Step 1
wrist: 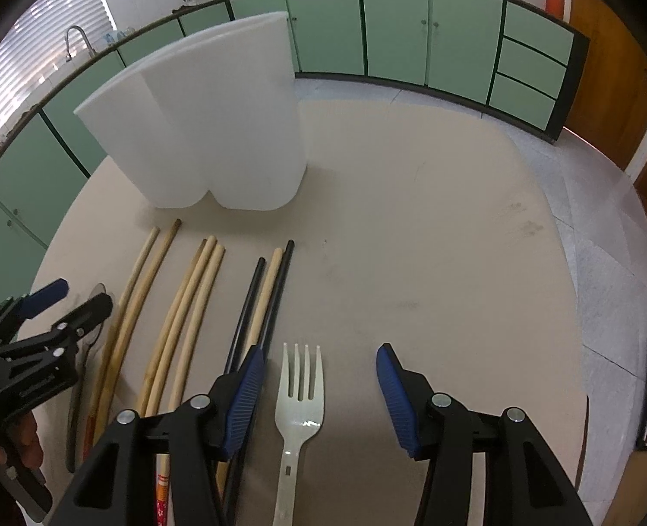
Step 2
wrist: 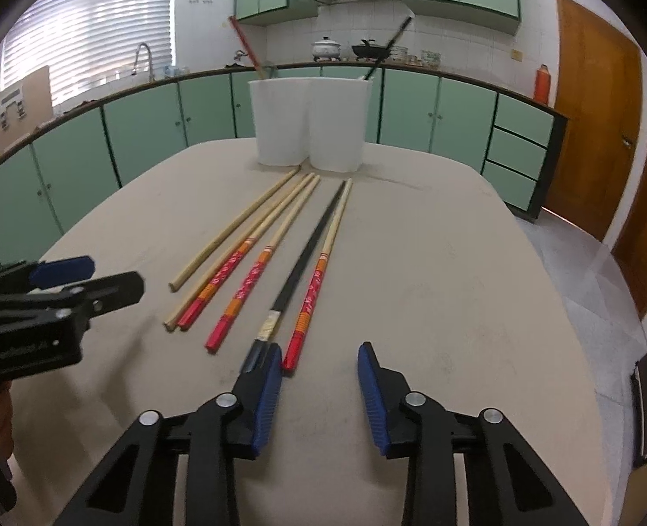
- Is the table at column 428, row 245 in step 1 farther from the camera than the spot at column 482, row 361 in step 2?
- yes
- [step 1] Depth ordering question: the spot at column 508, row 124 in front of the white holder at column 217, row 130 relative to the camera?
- no
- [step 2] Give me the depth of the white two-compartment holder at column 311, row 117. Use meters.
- 0.288 meters
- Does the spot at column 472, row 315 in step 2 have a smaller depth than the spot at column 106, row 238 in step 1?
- yes
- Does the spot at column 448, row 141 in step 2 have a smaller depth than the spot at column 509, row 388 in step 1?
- no
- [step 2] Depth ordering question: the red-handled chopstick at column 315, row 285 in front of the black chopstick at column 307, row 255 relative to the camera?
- yes
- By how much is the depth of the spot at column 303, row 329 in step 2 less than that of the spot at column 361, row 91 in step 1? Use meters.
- 1.160 meters
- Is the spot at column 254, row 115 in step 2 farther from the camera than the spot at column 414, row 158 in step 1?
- yes
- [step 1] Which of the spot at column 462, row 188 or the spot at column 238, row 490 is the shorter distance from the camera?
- the spot at column 238, row 490
